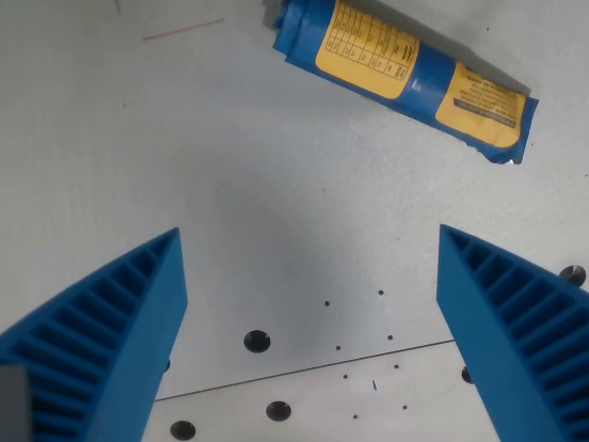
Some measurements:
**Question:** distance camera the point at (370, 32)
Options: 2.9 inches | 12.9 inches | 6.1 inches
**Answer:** 12.9 inches

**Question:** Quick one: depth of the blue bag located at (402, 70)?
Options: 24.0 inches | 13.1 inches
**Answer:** 13.1 inches

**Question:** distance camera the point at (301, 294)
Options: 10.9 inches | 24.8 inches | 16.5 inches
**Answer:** 16.5 inches

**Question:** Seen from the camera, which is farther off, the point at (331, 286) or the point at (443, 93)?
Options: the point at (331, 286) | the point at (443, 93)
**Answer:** the point at (331, 286)

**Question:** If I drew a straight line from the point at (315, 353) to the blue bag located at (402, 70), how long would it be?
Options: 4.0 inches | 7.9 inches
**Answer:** 7.9 inches

